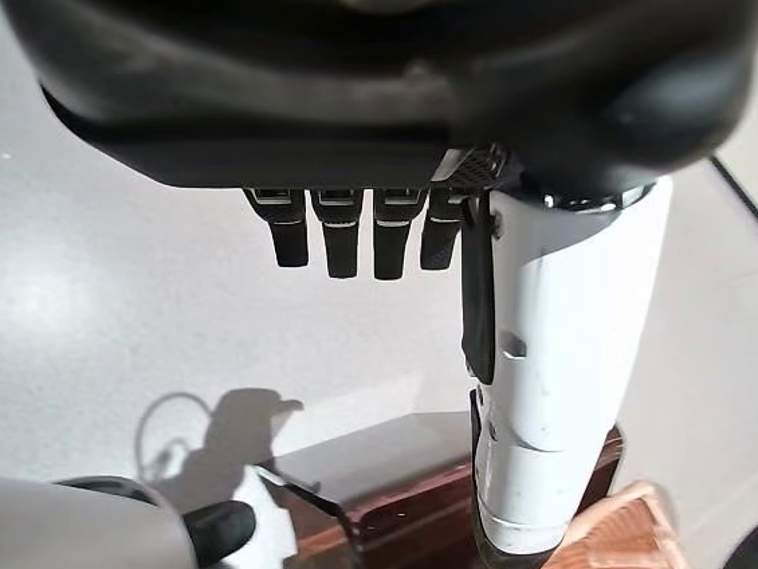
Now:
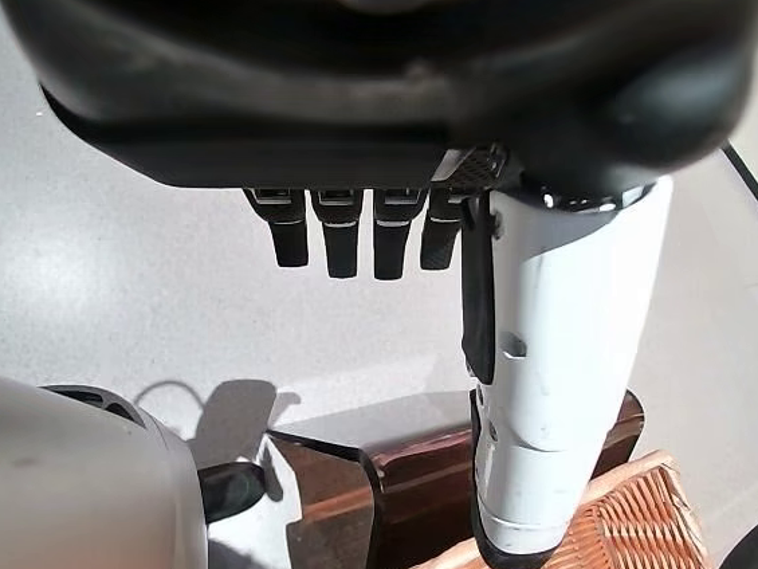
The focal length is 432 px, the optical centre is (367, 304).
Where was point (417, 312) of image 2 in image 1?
[403, 331]
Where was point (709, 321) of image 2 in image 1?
[695, 318]
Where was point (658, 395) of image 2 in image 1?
[648, 397]
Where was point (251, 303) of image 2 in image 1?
[234, 336]
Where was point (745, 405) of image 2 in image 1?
[735, 400]
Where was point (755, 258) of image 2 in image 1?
[739, 250]
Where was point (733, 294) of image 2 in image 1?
[718, 288]
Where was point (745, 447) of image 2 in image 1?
[737, 442]
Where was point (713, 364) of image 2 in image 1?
[701, 361]
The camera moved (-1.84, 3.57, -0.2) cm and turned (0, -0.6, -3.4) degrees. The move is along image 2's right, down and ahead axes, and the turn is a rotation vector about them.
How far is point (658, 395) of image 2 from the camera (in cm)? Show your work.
Match in image 1: (648, 397)
Lens distortion: small
Without the rotation = (648, 397) rotated by (0, 0.6, 3.4) degrees = (648, 414)
Disparity in y = 414 - 395 = 19 px
Pixels from centre = 414 - 304 = 110 px
Depth = (focal length · move down - pixels from centre · move ahead) / disparity = (432 · 3.57 - 110 · (-0.2)) / 19 = (1542.24 - (-22)) / 19 = 1564.24 / 19 = 82.3 cm
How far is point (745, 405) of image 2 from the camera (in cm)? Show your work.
Match in image 1: (735, 400)
Lens distortion: small
Without the rotation = (735, 400) rotated by (0, 0.6, 3.4) degrees = (736, 423)
Disparity in y = 423 - 405 = 18 px
Pixels from centre = 423 - 304 = 119 px
Depth = (focal length · move down - pixels from centre · move ahead) / disparity = (432 · 3.57 - 119 · (-0.2)) / 18 = (1542.24 - (-23.8)) / 18 = 1566.04 / 18 = 87.0 cm
